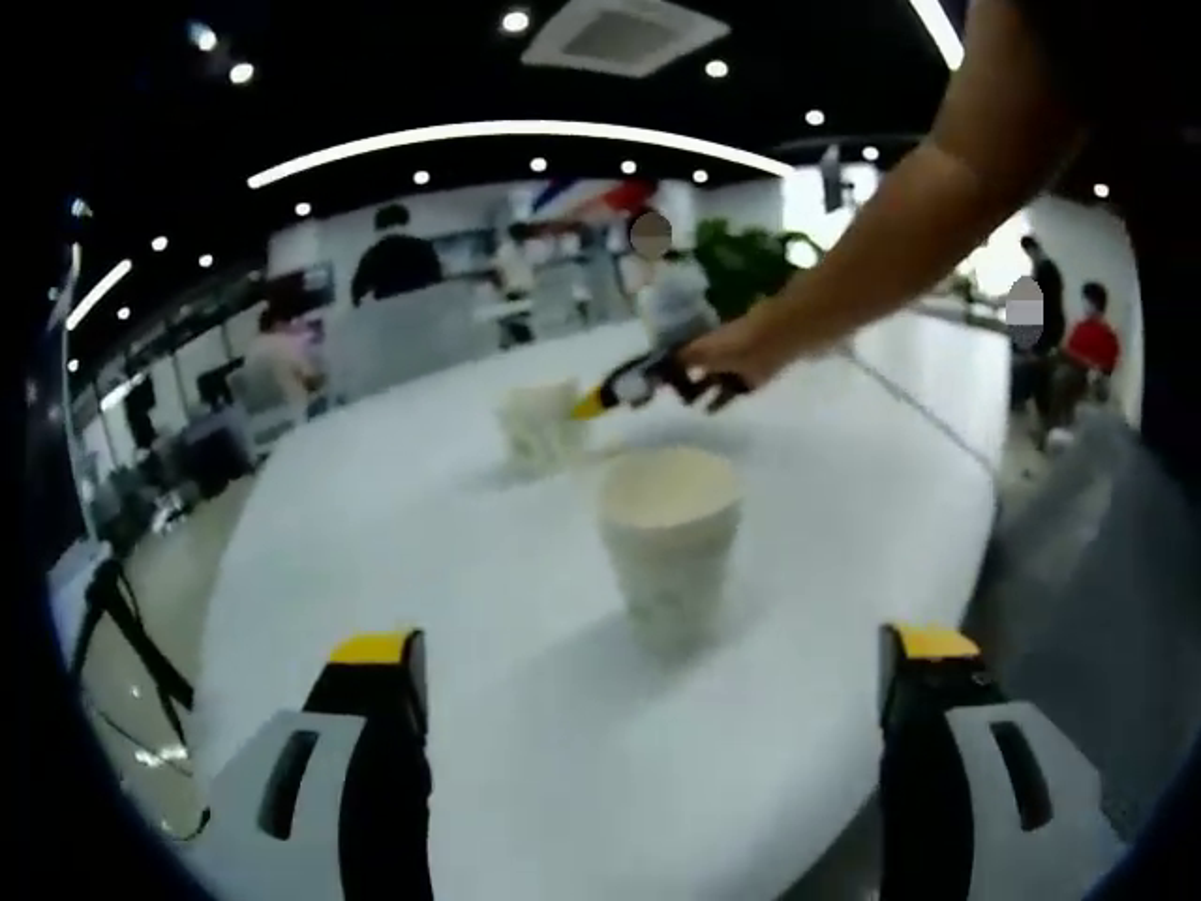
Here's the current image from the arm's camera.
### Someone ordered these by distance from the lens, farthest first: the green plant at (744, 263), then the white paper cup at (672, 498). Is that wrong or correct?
correct

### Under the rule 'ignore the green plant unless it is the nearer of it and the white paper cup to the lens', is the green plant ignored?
yes

